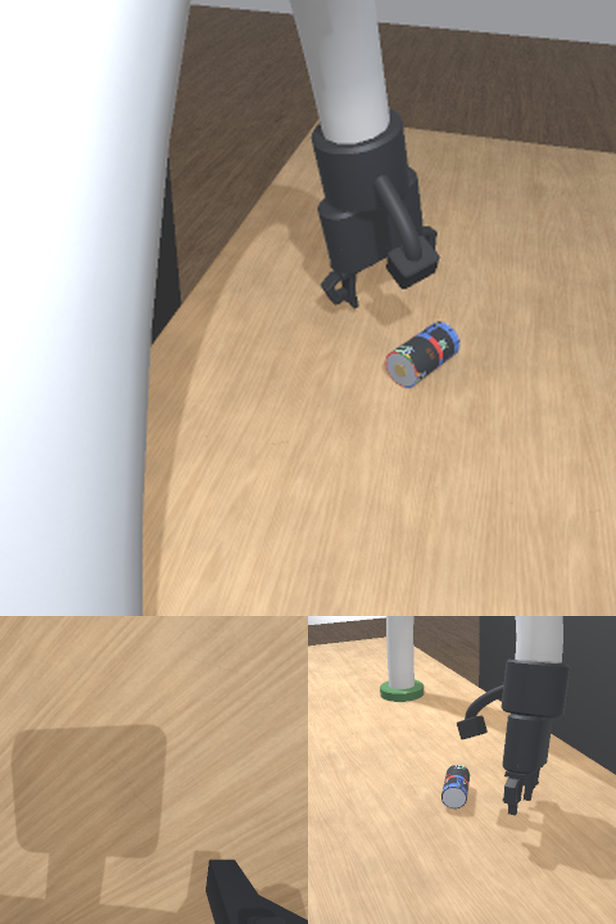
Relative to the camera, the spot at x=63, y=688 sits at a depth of 95 millimeters.
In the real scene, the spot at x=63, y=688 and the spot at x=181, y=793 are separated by 37 millimeters, point to point.
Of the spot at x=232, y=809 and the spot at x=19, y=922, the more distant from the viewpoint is the spot at x=19, y=922.
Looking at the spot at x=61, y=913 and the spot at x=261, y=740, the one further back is the spot at x=61, y=913.
